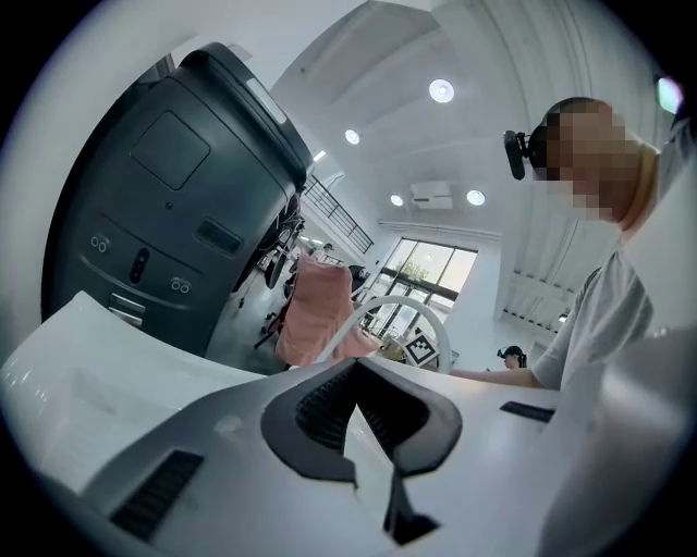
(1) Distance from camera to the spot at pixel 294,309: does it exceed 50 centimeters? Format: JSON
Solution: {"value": true}
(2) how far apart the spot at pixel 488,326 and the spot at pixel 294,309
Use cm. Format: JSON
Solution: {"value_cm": 454}
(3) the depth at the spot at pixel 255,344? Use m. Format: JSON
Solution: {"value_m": 1.17}
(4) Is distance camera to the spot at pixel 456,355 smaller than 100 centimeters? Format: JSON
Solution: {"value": false}
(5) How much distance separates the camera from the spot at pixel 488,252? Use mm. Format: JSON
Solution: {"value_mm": 4050}
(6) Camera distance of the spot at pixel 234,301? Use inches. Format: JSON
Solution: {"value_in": 61}
